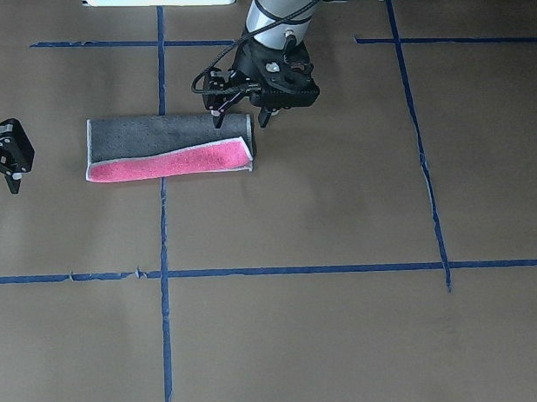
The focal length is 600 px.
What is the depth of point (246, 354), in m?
0.79
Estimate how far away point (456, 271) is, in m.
0.85
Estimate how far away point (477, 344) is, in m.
0.81
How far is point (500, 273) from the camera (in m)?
0.85
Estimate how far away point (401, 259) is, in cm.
85.5
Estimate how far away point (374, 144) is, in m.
0.93
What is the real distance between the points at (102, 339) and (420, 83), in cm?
64.9
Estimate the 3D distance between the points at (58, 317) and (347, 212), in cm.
43.8
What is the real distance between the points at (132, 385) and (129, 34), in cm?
56.9
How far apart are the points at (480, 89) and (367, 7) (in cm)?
24.1
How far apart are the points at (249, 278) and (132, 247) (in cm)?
17.1
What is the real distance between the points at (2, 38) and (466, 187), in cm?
77.4
